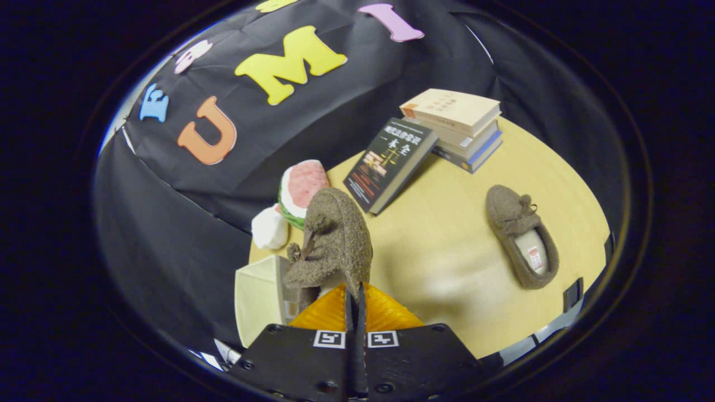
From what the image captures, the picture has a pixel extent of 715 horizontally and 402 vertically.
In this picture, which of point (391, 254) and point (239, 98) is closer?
point (391, 254)

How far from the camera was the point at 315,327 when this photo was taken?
0.232 ft

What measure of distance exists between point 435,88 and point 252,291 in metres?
1.069

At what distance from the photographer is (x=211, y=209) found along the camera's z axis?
2.573 feet

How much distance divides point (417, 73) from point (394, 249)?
2.469ft

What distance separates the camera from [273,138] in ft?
2.043

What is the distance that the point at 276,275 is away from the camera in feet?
0.905

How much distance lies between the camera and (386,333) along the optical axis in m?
0.061

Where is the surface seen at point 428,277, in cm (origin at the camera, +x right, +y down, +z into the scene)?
(12.5, 16.0, 29.8)

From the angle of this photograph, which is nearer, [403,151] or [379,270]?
[379,270]

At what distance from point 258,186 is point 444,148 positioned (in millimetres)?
800

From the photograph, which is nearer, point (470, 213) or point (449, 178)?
point (470, 213)

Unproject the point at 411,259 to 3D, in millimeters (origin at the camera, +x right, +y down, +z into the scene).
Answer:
(100, 130, 342)

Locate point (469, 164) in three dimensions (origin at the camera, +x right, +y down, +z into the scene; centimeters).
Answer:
(25.6, -10.9, 36.7)

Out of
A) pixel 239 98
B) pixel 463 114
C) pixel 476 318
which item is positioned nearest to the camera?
pixel 476 318

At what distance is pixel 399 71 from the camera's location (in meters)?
0.502

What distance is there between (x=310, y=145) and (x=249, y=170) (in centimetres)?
32.0

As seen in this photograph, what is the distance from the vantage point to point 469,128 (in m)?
0.314

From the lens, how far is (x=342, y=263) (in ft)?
0.436

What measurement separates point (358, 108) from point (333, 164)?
0.302 m

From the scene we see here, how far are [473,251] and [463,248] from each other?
2.1 centimetres

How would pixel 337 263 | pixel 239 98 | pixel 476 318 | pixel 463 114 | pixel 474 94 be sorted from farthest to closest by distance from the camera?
pixel 474 94 → pixel 239 98 → pixel 463 114 → pixel 476 318 → pixel 337 263

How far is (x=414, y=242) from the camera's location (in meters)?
0.365
